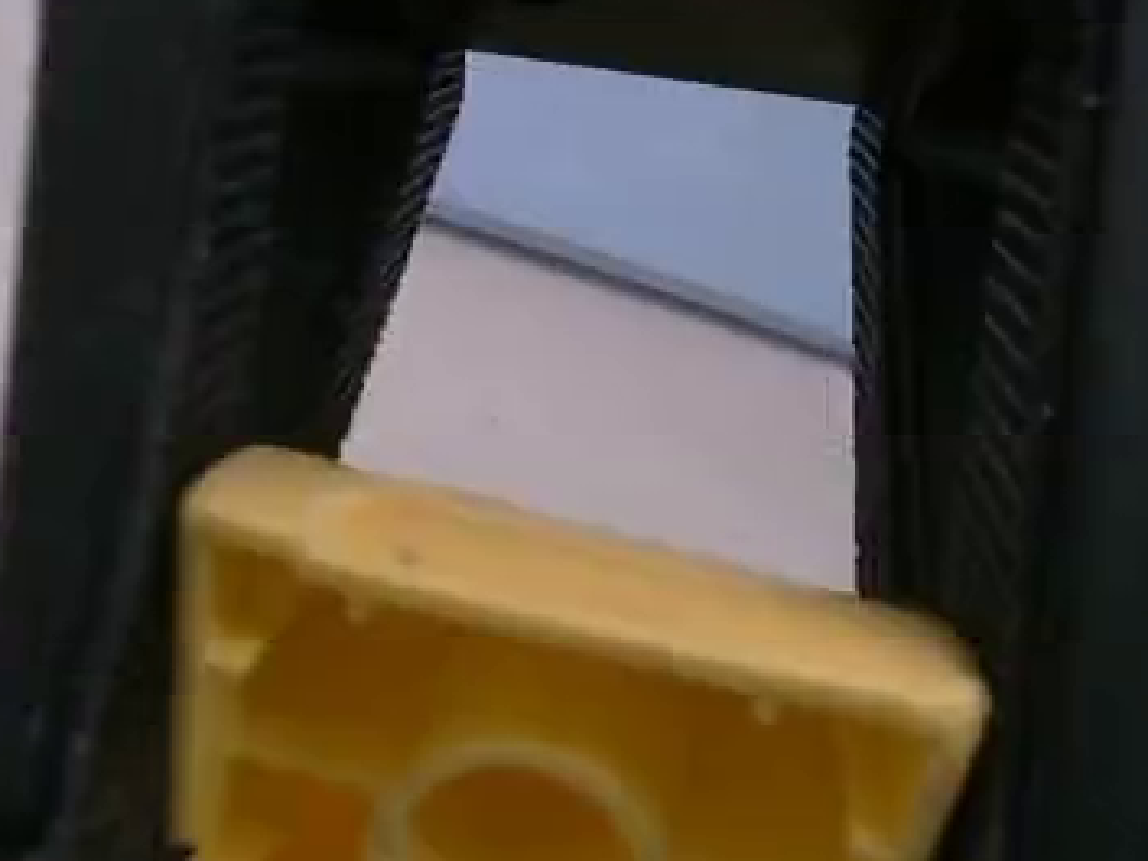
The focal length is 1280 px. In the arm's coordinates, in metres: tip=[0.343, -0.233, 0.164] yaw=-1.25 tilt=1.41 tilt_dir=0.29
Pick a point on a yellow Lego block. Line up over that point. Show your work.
Yellow Lego block: at (557, 810)
Going straight down, the gripper lands: below the picture
Offset right in the picture ≈ -0.006 m
Offset up in the picture ≈ -0.024 m, after correcting for the viewing angle (in raw pixels, the point is above the landing spot)
Picture right, in the arm's axes = (cos(yaw), sin(yaw)) = (cos(-1.25), sin(-1.25)) = (0.315, -0.949)
Picture up, in the arm's axes = (-sin(yaw), cos(yaw)) = (0.949, 0.315)
Move = offset right × picture right + offset up × picture up = -0.006 × (0.315, -0.949) + (-0.024) × (0.949, 0.315) = (-0.025, -0.002) m
Goal = tip + move = (0.343, -0.233) + (-0.025, -0.002) = (0.318, -0.235) m
Length of the move = √((-0.025)² + (-0.002)²) = 0.025 m
Lined up before moving (within 0.02 m)? 0.025 ≥ 0.02, so no
